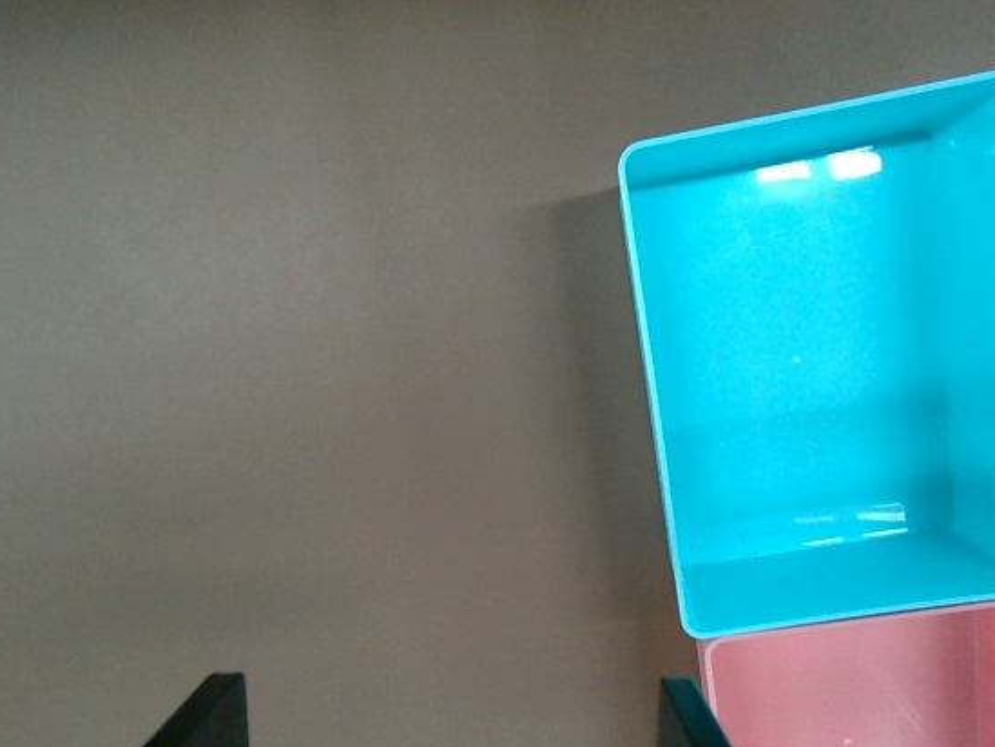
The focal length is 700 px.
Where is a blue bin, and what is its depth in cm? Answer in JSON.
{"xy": [841, 258], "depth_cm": 51.3}
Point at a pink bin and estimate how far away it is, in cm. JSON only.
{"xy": [946, 708], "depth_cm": 57.6}
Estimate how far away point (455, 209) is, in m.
0.52
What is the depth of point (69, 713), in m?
0.62
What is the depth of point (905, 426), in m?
0.53
